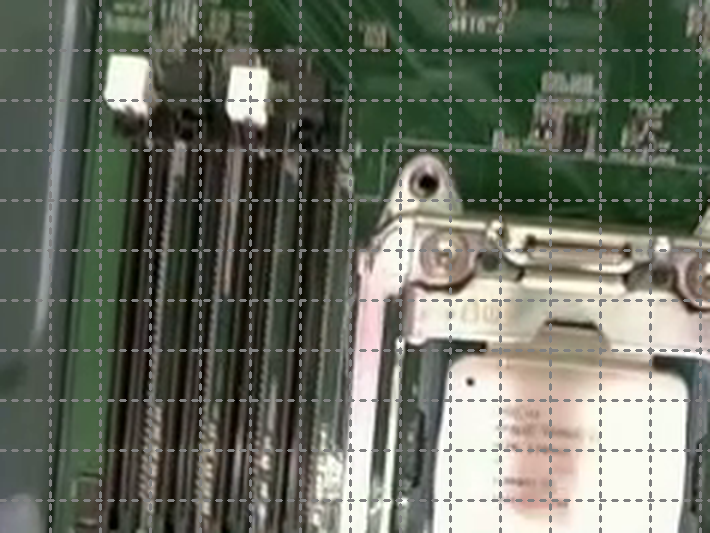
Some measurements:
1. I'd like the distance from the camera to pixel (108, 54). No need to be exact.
About 20 centimeters
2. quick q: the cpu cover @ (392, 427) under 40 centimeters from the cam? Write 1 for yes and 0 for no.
1
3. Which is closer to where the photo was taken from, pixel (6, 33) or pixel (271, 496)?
Pixel (6, 33)
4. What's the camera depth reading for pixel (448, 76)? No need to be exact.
About 19 centimeters
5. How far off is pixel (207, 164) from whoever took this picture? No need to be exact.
About 19 centimeters
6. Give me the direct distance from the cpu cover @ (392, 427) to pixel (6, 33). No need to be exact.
About 9 centimeters
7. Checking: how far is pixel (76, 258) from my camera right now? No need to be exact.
About 20 centimeters
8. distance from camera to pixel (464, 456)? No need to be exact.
About 19 centimeters
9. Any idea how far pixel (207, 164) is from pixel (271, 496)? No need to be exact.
About 6 centimeters
